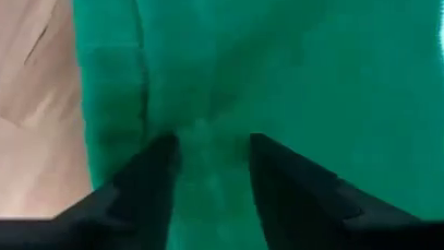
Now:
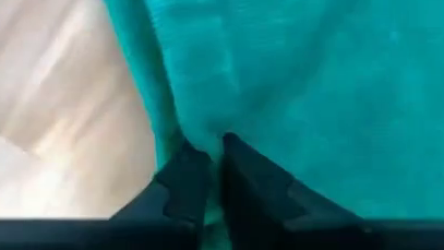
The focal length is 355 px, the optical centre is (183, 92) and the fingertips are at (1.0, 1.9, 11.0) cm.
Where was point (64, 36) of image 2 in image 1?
[46, 2]
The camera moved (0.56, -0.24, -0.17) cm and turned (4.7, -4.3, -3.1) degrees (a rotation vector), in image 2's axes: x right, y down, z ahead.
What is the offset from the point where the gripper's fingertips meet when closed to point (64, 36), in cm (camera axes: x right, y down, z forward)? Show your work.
In image 1: (46, 2)
Lens distortion: small, but the point shifts too little to triangulate reliably
Depth by eye ≈ 10.4 cm
Right of the camera = (x - centre x) × depth / focal length = (64 - 183) × 10.4 / 355 = -3.5 cm
Down from the camera = (y - centre y) × depth / focal length = (36 - 92) × 10.4 / 355 = -1.6 cm
From the fingertips = (right, down, depth) - fingertips = (-3.5, -1.6, 10.4) - (1.0, 1.9, 11.0) = (-4.5, -3.5, -0.6) cm
Is that point where the fingertips would close? no
